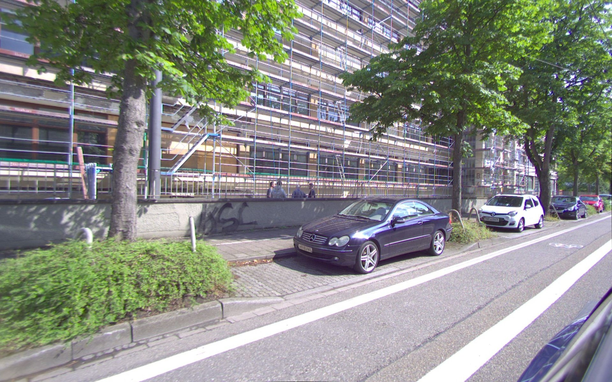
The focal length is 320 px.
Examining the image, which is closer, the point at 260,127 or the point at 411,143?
the point at 260,127

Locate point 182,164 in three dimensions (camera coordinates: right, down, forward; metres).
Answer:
(-6.68, -1.23, 17.64)

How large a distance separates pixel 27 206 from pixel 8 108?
1054 centimetres

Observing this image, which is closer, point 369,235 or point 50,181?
point 369,235

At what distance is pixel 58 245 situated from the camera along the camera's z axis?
372 cm

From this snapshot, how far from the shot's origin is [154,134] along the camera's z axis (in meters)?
16.7

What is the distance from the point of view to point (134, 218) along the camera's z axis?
25.3 feet

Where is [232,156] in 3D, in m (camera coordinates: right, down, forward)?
(-4.29, -1.86, 19.58)

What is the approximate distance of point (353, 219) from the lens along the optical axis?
260 inches

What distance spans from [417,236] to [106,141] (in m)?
14.9

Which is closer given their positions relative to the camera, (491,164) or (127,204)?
(127,204)

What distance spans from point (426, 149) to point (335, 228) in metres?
31.1

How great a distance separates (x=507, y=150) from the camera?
4163 centimetres

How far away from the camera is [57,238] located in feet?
12.3

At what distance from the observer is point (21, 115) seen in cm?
1235

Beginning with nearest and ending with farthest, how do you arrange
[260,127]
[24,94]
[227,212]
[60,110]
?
[227,212] → [24,94] → [60,110] → [260,127]

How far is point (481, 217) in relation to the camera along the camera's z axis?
1118cm

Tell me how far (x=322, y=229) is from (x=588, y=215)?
23.6 metres

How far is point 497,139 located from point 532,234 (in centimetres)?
3063

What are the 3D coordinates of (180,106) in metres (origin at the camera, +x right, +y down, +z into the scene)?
(-2.68, -1.72, 7.01)

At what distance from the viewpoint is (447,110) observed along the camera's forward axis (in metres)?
9.99

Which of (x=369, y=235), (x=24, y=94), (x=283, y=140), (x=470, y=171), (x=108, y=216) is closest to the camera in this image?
(x=369, y=235)

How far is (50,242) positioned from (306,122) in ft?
64.6
